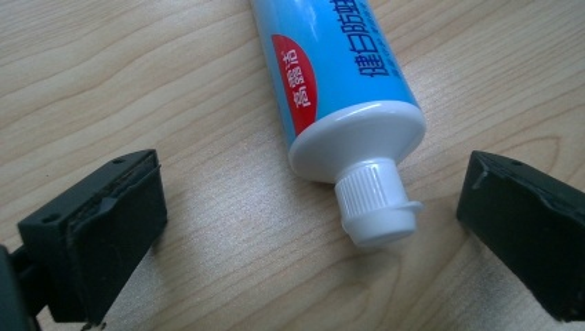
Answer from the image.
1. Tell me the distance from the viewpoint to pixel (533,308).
about 8.7cm
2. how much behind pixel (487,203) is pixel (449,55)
about 4.9cm
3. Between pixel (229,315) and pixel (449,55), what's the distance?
about 12.6cm
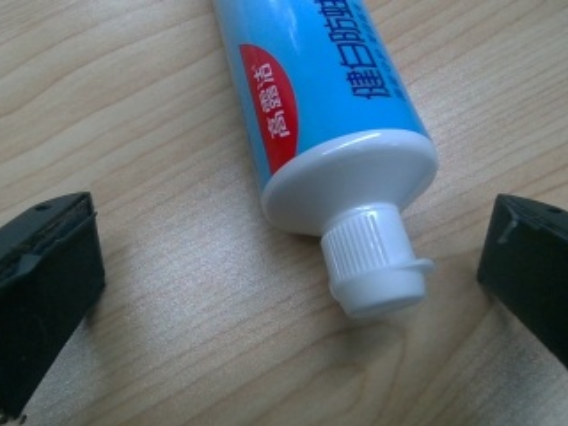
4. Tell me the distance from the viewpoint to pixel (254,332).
about 9.1cm
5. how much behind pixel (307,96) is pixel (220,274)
about 2.1cm
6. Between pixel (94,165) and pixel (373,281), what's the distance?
about 8.1cm
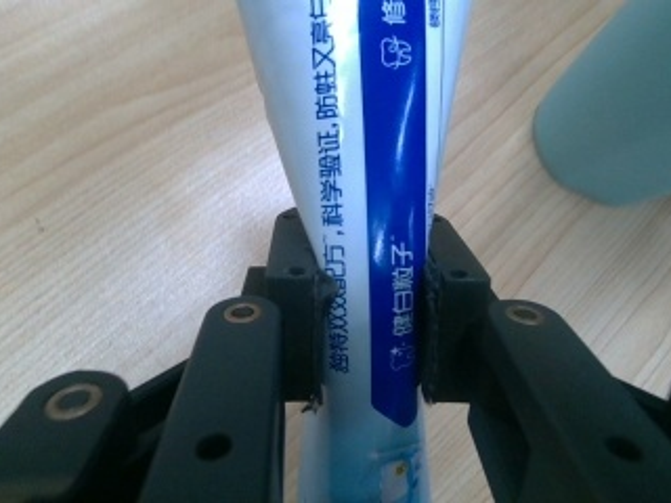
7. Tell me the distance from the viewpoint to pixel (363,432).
about 9.5cm
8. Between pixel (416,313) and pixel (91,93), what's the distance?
about 18.3cm
